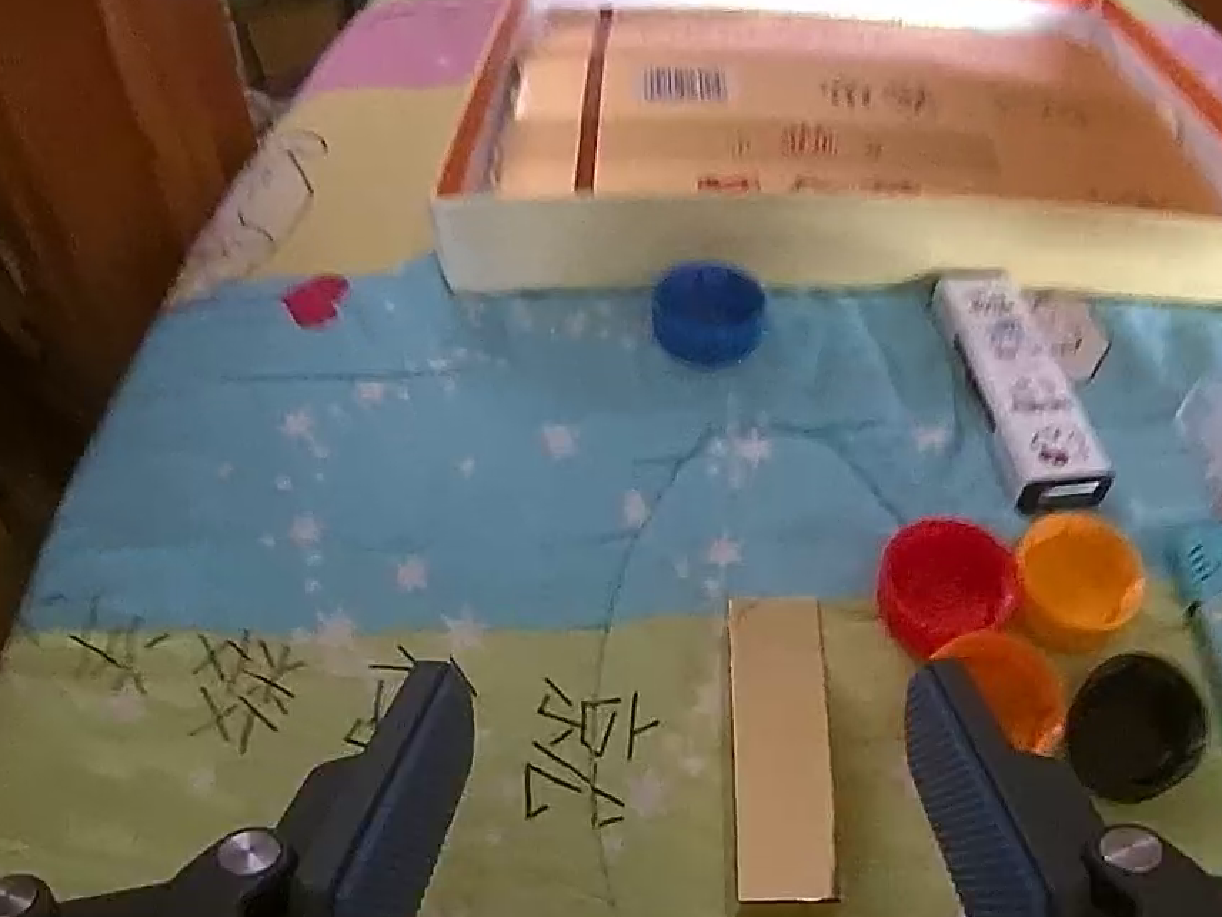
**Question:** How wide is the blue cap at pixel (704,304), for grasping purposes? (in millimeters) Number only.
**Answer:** 30

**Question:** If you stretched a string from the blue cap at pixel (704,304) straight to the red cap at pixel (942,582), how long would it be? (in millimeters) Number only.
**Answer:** 101

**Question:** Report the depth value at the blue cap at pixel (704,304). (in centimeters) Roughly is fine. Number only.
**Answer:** 24

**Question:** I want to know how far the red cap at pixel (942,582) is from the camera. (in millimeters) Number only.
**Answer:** 183

